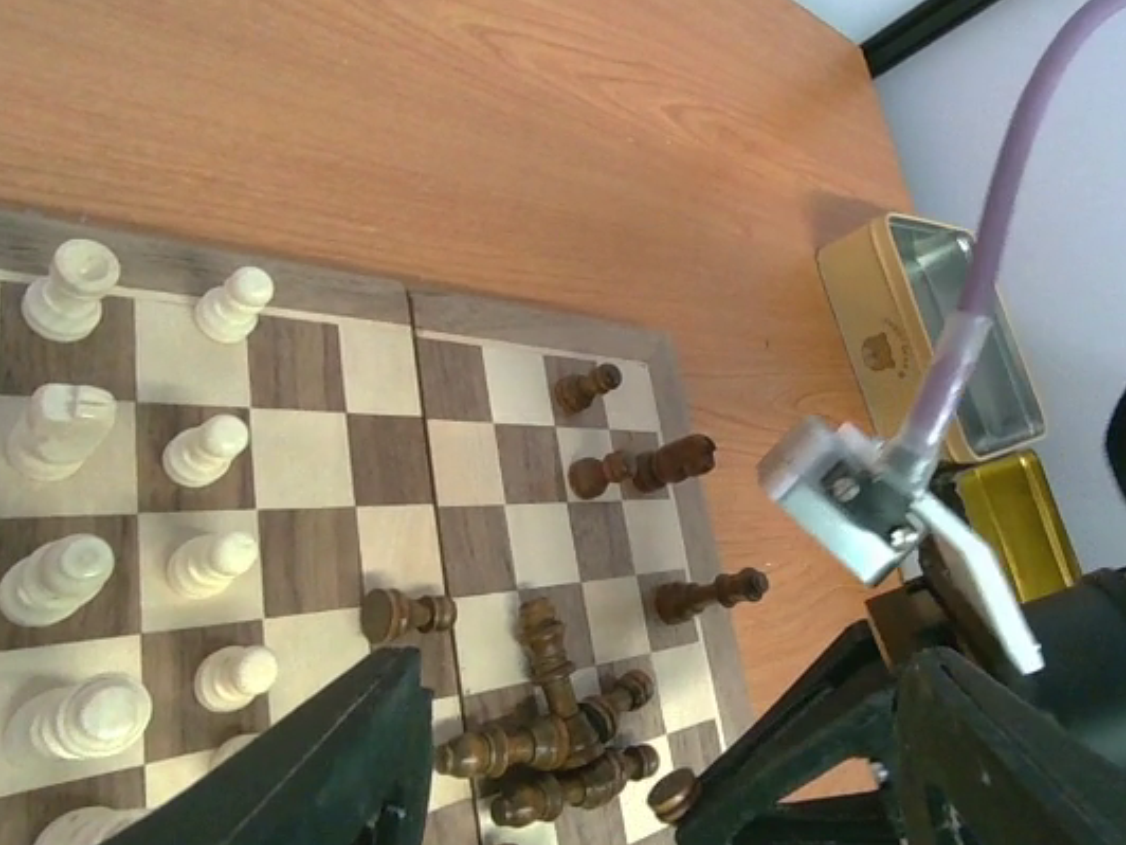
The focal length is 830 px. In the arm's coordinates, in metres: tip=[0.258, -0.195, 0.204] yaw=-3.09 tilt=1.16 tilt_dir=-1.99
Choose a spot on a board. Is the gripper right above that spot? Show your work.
Board: at (409, 456)
Spot straight below the gripper: (168, 787)
Gap right in the picture ≈ 0.046 m
Gap up in the picture ≈ 0.104 m
Picture right, in the arm's axes = (cos(yaw), sin(yaw)) = (cos(-3.09), sin(-3.09)) = (-0.999, -0.052)
Picture up, in the arm's axes = (-sin(yaw), cos(yaw)) = (0.052, -0.999)
Move = gap right * picture right + gap up * picture up = 0.046 * (-0.999, -0.052) + 0.104 * (0.052, -0.999) = (-0.041, -0.106) m
New position = tip + move = (0.258, -0.195) + (-0.041, -0.106) = (0.217, -0.301) m
Length of the move = sqrt((-0.041)^2 + (-0.106)^2) = 0.114 m
Lined up (within 0.02 m)? 0.114 >= 0.02, so no
